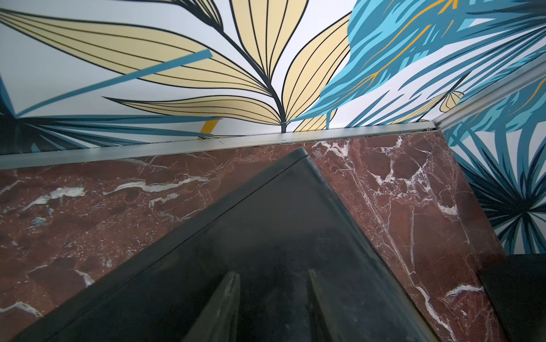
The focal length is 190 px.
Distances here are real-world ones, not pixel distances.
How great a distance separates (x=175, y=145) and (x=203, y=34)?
17.7 cm

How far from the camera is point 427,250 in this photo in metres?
0.389

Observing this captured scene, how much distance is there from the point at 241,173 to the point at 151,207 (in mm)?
136

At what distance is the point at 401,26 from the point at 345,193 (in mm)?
252

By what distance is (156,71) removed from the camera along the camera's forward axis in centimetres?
20.7

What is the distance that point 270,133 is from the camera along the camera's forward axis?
1.278 ft

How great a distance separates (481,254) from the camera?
431 mm

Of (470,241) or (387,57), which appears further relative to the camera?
(470,241)

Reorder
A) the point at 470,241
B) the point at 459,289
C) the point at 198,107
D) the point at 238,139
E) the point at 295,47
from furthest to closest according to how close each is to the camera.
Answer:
the point at 470,241
the point at 459,289
the point at 238,139
the point at 198,107
the point at 295,47

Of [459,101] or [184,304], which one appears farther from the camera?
[459,101]

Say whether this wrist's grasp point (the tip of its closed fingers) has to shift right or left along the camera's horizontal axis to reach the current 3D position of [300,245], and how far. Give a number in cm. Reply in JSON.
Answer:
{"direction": "right", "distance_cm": 1.7}

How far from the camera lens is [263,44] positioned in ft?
0.704

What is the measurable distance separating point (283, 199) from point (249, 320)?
6.3cm

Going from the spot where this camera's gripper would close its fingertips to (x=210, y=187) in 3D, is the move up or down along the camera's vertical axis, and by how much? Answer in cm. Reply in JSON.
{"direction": "up", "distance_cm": 2.5}

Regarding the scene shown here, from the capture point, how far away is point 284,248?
11.5 centimetres

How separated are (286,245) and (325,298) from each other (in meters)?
0.045

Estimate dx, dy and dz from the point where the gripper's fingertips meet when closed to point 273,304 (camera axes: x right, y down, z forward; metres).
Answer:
(0.001, 0.019, 0.011)

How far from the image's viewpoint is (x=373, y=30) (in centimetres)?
24.0

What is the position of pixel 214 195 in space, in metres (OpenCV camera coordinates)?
(-0.089, 0.037, 0.295)

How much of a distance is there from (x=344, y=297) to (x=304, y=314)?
3.0cm

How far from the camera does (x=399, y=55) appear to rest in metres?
0.293

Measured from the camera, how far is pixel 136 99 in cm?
23.1

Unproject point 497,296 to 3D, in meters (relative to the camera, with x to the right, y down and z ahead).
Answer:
(0.447, 0.234, 0.378)

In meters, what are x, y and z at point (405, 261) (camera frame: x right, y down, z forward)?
(0.254, 0.162, 0.364)

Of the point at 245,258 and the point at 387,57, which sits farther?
the point at 387,57

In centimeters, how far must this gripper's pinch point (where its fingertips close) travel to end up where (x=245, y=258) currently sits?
2.0

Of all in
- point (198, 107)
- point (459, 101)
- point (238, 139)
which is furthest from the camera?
point (459, 101)
